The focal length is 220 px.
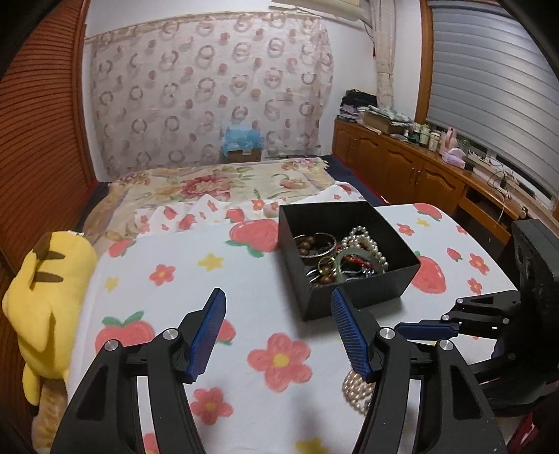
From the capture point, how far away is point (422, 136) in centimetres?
136.3

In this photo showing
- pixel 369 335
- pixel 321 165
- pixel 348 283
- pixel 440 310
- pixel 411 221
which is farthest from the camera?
pixel 321 165

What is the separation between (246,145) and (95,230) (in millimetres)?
1501

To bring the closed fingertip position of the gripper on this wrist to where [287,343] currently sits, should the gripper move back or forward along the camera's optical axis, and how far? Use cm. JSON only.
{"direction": "forward", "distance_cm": 5.2}

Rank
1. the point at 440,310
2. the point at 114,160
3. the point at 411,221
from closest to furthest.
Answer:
the point at 440,310, the point at 411,221, the point at 114,160

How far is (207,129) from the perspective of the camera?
172.4 centimetres

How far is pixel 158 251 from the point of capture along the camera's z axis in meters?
0.268

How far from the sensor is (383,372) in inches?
2.22

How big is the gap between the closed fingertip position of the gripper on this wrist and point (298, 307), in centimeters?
9.5

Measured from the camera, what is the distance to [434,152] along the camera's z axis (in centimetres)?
126.8

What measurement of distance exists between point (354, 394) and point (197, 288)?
195 mm

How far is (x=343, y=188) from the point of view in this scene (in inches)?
39.74

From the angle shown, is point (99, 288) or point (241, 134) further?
point (241, 134)

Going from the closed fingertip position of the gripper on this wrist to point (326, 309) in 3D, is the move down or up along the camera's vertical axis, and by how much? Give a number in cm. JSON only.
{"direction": "down", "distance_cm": 3.5}

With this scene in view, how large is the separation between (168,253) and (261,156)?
6.405 ft

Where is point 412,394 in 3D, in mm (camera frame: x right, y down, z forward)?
(125, 148, 131)

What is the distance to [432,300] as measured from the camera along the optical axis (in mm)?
218

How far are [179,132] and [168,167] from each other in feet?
1.161

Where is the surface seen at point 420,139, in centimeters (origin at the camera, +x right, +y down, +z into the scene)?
(119.8, -83.2, 139.2)

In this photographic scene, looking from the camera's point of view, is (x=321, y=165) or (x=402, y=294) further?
(x=321, y=165)

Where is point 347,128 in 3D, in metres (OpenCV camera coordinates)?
(0.686, -1.091, 1.872)

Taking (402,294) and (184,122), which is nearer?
(402,294)

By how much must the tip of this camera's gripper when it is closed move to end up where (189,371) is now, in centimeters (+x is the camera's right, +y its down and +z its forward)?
(-3.2, 1.4, -6.9)

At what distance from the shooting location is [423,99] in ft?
4.219

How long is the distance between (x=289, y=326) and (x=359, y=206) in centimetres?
18.7

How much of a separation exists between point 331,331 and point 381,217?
155 mm

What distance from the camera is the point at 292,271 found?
22.6cm
